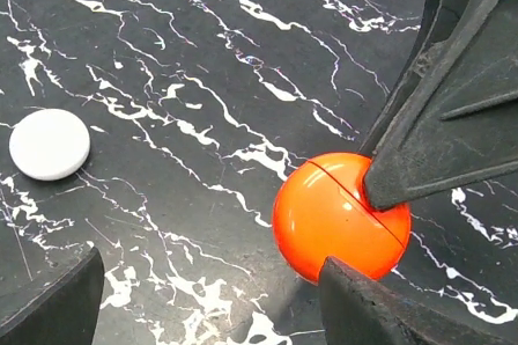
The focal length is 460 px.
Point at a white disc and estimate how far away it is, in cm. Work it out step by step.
Location: (51, 140)
Edge pixels: (9, 144), (89, 144)
Size in the image = 89 - 9 = 80 px
Physical size ≈ 5.0 cm
Depth = focal length · physical size / size in the image = 460 · 5.0 / 80 = 28.8 cm
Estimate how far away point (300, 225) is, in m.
0.159
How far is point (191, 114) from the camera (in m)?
0.320
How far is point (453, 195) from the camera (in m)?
0.298
